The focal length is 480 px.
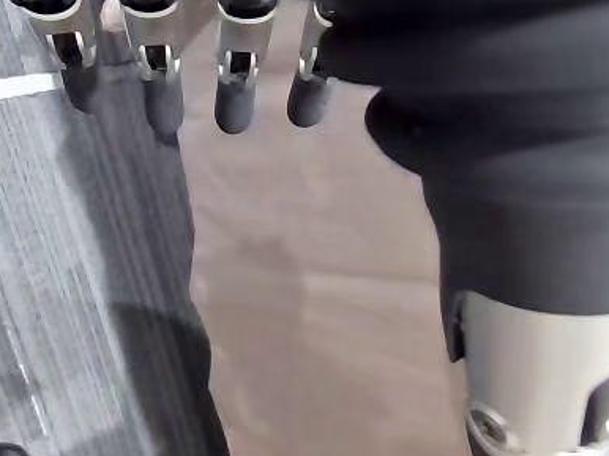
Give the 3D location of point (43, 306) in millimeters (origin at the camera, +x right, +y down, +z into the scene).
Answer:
(-349, 105, 617)

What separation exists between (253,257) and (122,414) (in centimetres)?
40.8

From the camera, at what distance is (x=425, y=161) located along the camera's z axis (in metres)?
0.074

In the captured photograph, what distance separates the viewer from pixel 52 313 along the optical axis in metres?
0.625

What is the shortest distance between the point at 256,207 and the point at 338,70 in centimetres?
35.2

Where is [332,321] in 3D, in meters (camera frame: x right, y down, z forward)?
(0.021, 0.075, 0.400)

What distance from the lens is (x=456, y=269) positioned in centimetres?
8.6

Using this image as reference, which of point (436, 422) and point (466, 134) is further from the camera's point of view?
point (436, 422)

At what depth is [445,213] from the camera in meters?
0.080

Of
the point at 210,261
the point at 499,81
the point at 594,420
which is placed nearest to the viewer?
the point at 499,81

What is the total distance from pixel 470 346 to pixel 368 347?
0.293 m

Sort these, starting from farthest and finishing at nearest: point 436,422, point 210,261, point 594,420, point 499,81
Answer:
1. point 210,261
2. point 436,422
3. point 594,420
4. point 499,81

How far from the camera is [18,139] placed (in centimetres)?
57.0

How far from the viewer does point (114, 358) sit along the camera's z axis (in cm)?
68.3

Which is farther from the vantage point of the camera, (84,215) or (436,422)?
(84,215)

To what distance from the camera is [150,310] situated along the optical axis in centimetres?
70.6

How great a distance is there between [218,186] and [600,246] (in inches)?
16.87

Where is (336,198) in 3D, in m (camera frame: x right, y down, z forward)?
(0.022, -0.022, 0.346)

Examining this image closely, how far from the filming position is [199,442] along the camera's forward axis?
31.08 inches

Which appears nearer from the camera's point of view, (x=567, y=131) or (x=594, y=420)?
(x=567, y=131)

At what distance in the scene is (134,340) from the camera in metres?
0.698

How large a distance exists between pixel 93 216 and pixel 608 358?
2.150 feet

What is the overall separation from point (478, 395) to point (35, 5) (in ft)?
0.455
